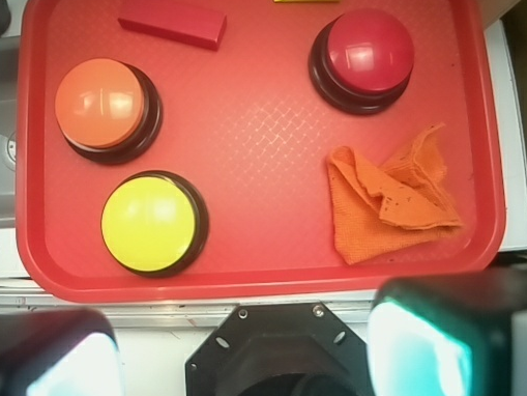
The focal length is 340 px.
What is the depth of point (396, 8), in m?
0.309
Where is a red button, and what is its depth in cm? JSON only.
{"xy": [362, 57], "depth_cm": 26.7}
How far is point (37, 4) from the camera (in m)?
0.301
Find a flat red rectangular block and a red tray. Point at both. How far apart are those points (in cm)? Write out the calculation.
Flat red rectangular block: pixel (172, 20), depth ≈ 29.7 cm
Red tray: pixel (258, 132), depth ≈ 30.3 cm
Offset in the image plane ≈ 12.6 cm
Depth offset = 30.3 - 29.7 = 0.6 cm
Straight-line distance = √(offset in the image plane² + depth offset²) = √(12.6² + 0.6²) = 12.6 cm
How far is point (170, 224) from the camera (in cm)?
25.9
